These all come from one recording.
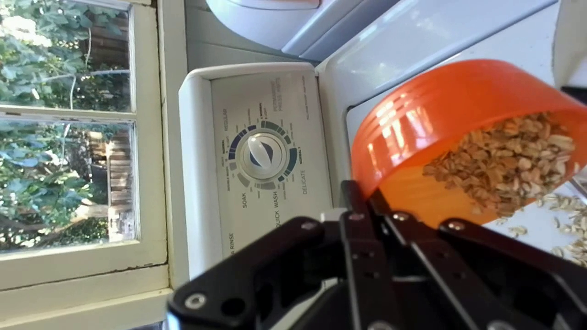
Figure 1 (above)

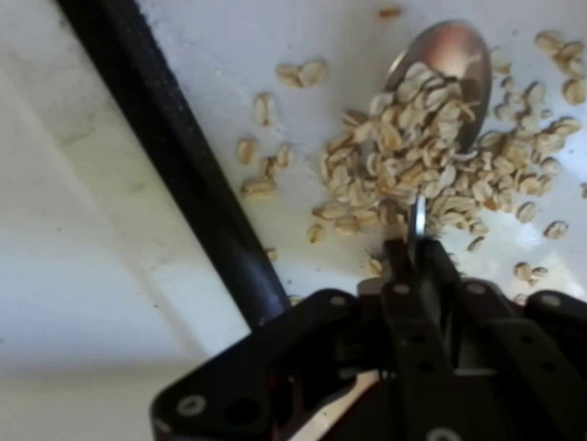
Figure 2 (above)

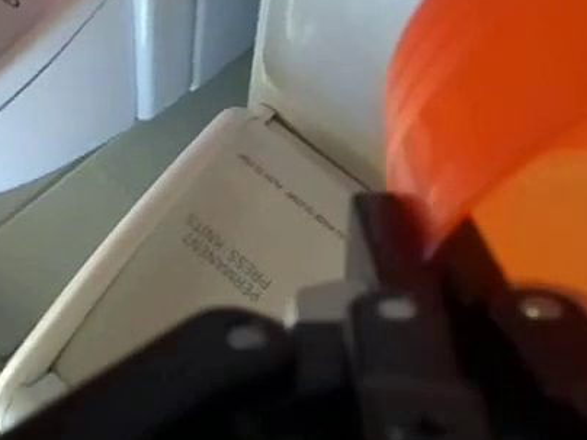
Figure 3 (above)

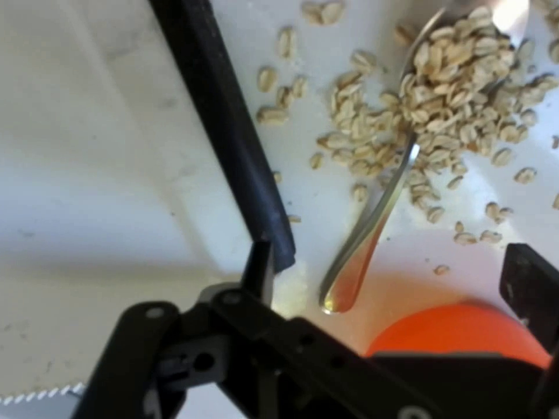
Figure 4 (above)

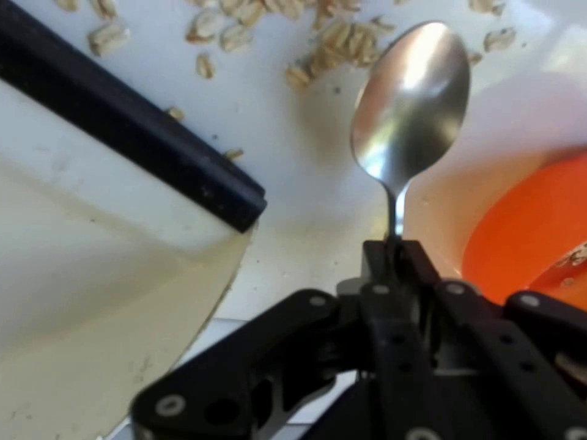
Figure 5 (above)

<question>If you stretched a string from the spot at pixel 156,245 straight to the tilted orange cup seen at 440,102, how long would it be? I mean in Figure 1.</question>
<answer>61.3cm.</answer>
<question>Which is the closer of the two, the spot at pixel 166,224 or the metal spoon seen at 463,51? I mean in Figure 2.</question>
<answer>The metal spoon seen at 463,51.</answer>
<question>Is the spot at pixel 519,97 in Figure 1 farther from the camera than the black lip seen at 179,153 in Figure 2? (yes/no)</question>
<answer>No.</answer>
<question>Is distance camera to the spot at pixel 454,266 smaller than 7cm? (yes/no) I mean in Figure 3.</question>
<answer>No.</answer>
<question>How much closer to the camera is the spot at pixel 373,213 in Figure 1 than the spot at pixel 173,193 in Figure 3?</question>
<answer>33.3cm.</answer>
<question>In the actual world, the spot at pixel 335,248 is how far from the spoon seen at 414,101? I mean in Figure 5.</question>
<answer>7.7cm.</answer>
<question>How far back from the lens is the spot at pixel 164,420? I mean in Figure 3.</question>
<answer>10.5cm.</answer>
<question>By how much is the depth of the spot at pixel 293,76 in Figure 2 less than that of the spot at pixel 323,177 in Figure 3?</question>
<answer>33.0cm.</answer>
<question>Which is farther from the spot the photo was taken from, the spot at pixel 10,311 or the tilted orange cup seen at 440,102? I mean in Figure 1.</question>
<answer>The spot at pixel 10,311.</answer>
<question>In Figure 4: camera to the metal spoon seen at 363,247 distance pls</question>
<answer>20.5cm.</answer>
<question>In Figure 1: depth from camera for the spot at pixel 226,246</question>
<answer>43.3cm.</answer>
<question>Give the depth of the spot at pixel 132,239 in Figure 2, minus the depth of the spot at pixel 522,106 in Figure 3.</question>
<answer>2.6cm.</answer>
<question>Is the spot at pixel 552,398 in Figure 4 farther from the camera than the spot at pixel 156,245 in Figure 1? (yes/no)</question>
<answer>No.</answer>
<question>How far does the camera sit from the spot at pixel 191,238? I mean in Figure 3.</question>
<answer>46.5cm.</answer>
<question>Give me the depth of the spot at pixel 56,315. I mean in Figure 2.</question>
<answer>18.2cm.</answer>
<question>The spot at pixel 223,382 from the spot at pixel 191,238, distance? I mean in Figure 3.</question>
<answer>35.6cm.</answer>
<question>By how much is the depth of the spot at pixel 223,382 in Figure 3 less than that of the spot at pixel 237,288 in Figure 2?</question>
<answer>5.6cm.</answer>
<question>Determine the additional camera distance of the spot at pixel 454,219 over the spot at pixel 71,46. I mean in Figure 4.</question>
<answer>4.0cm.</answer>
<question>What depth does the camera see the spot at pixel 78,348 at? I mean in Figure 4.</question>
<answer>18.2cm.</answer>
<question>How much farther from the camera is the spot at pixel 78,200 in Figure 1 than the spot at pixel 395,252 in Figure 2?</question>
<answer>46.9cm.</answer>
